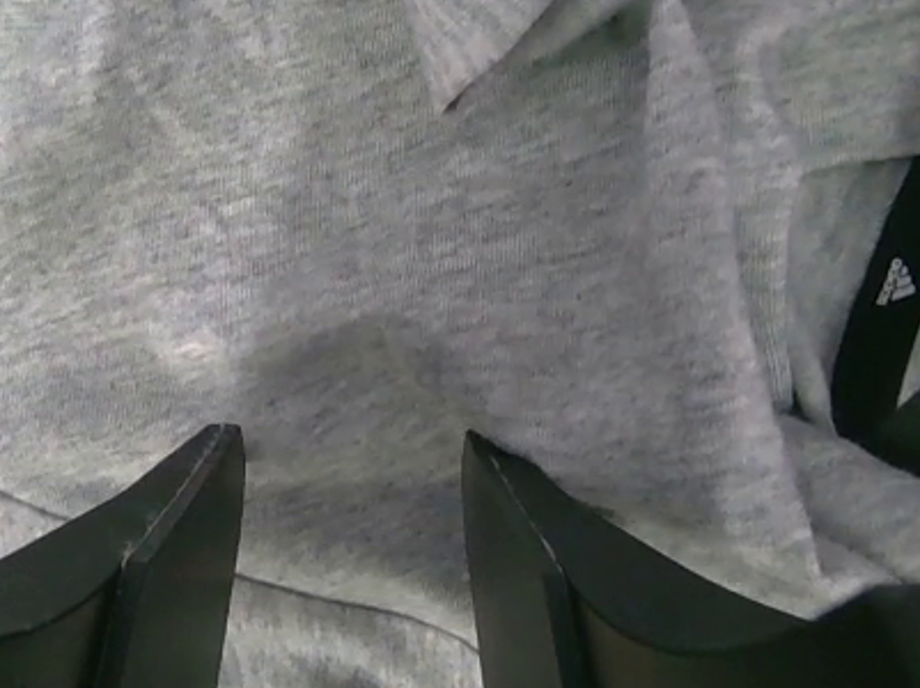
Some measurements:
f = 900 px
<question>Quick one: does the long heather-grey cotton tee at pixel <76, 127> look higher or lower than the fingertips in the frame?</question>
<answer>Higher</answer>
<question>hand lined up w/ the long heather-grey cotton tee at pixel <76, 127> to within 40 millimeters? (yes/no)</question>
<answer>No</answer>
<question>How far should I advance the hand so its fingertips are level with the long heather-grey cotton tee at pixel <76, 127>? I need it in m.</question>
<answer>Approx. 0.046 meters</answer>
